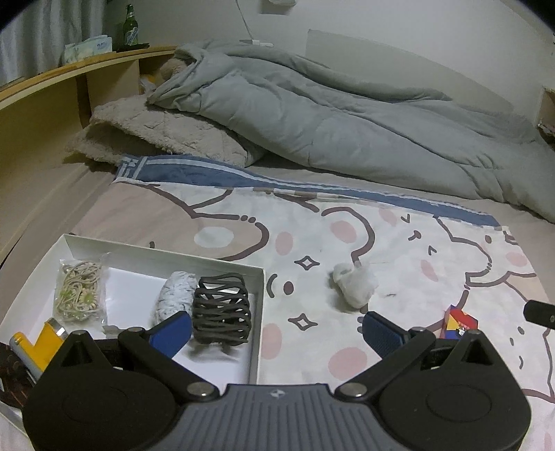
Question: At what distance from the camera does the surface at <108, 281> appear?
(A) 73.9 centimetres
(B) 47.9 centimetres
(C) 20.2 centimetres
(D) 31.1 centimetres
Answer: (D) 31.1 centimetres

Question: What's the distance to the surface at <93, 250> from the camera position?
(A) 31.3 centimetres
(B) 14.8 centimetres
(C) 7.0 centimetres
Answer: (A) 31.3 centimetres

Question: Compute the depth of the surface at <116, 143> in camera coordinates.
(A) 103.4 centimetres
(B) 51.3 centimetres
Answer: (B) 51.3 centimetres

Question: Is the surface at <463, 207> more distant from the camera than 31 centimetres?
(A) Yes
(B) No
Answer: (A) Yes

